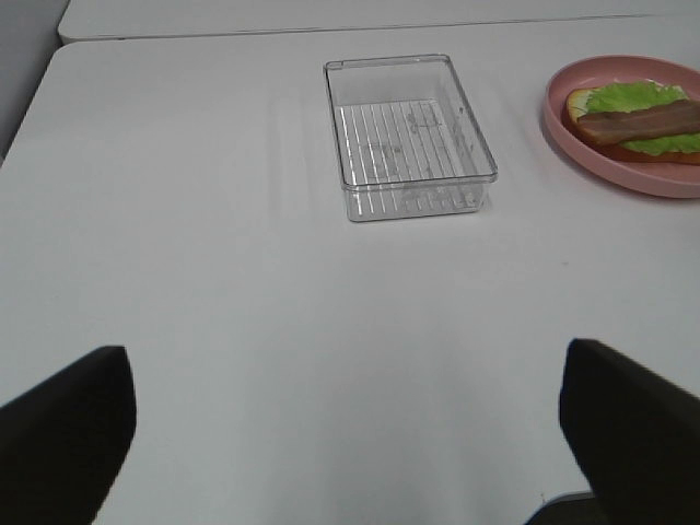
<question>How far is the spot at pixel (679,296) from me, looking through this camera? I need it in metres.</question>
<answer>0.433 metres</answer>
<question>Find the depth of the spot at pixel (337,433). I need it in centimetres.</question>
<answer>35.9 centimetres</answer>
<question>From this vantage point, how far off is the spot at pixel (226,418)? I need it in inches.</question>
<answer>14.4 inches</answer>
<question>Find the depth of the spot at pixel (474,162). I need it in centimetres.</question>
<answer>50.5 centimetres</answer>
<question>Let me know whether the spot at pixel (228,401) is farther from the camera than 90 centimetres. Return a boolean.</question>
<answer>false</answer>
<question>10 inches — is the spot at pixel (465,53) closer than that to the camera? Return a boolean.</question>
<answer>false</answer>
